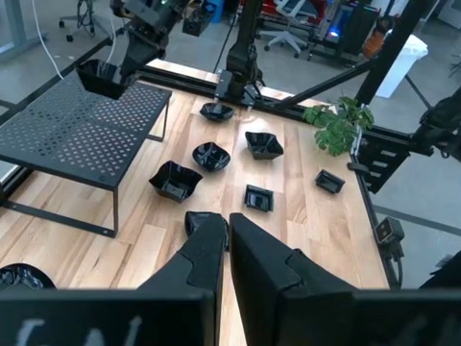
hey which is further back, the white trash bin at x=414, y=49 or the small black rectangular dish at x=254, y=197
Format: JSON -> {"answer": "white trash bin"}
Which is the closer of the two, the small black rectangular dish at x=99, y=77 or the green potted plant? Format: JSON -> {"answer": "small black rectangular dish"}
